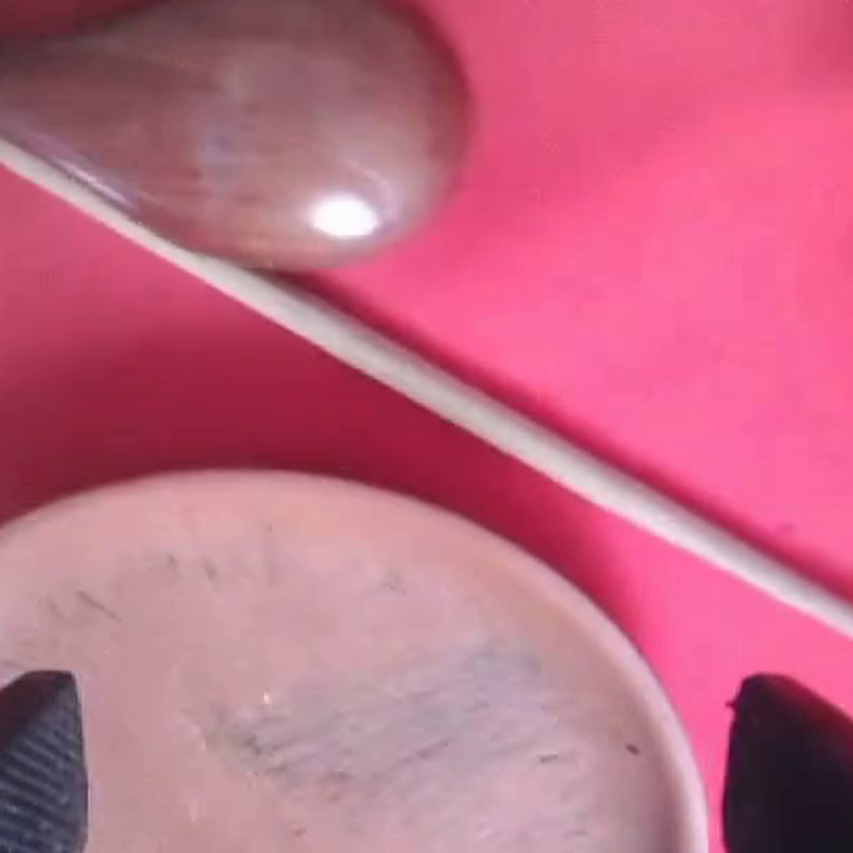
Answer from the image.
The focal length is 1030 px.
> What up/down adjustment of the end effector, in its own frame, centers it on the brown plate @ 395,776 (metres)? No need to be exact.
Down by 0.04 m.
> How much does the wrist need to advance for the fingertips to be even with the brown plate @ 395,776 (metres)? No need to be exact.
0.05 m.
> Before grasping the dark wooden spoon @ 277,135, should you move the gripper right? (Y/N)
N.
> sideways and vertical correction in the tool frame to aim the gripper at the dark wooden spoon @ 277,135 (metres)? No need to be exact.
Left by 0.01 m, then up by 0.06 m.
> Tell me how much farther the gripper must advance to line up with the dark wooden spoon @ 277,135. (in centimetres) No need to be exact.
3 cm.
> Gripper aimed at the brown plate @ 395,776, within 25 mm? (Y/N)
N.
